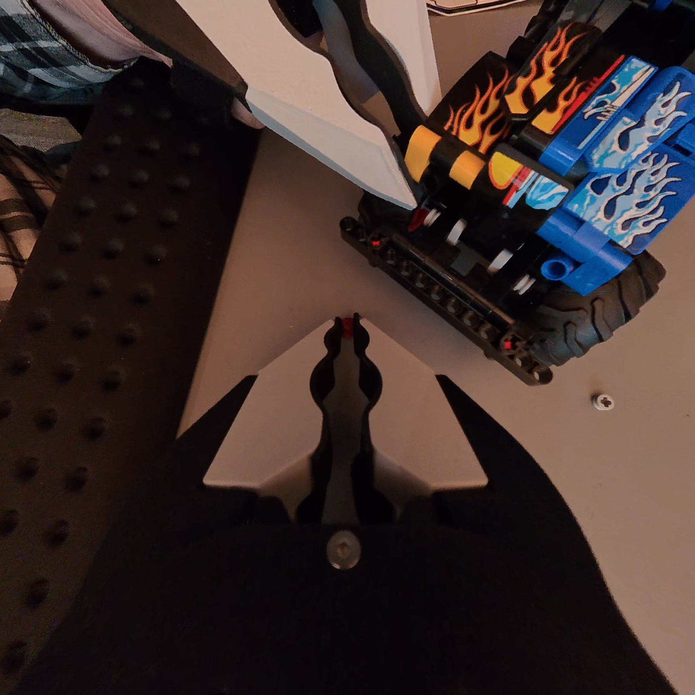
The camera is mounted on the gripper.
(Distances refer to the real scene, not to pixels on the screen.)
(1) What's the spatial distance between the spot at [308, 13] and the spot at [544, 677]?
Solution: 18.5 centimeters
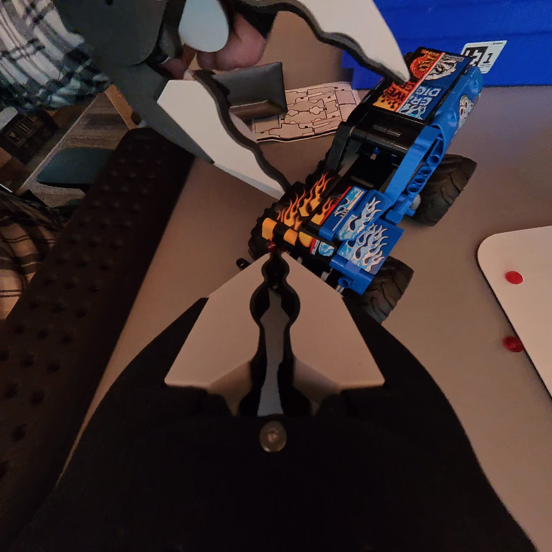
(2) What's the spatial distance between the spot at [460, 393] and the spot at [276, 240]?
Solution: 16.6 centimeters
